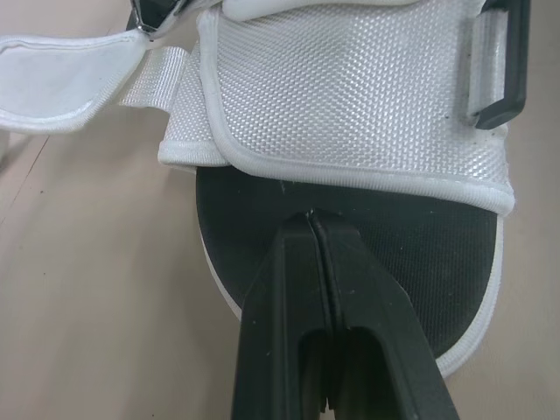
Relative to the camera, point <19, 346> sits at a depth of 141 millimetres.
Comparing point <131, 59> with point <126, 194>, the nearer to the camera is point <131, 59>.
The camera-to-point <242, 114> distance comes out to 104 millimetres.
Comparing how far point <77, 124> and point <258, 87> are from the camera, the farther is point <77, 124>.
